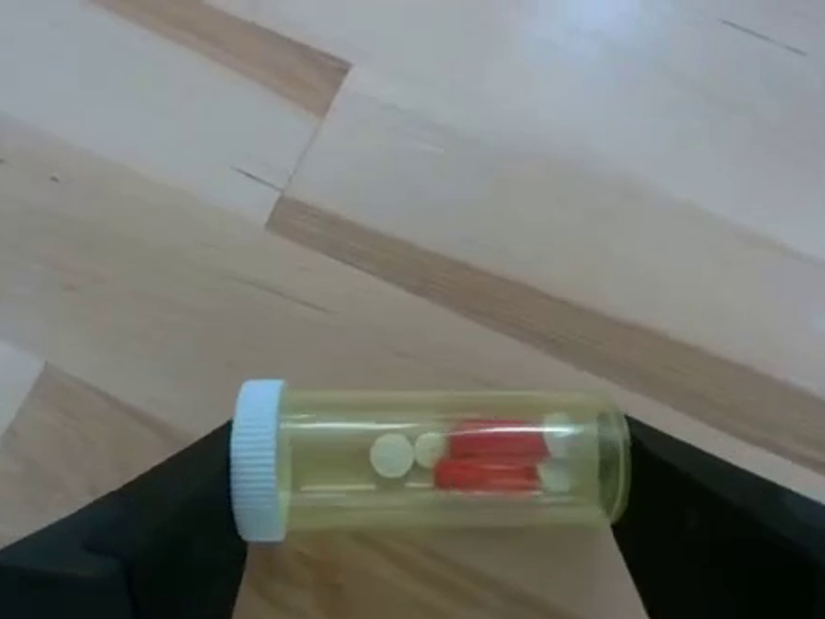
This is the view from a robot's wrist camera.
If the ribbed white cap located at 261,458 were pushed toward the left edge of the photo, would it get horizontally farther from the yellow bottle located at 432,458? yes
If this camera image were flipped horizontally once, which side of the yellow bottle located at 432,458 would the ribbed white cap located at 261,458 be on: right or left? right
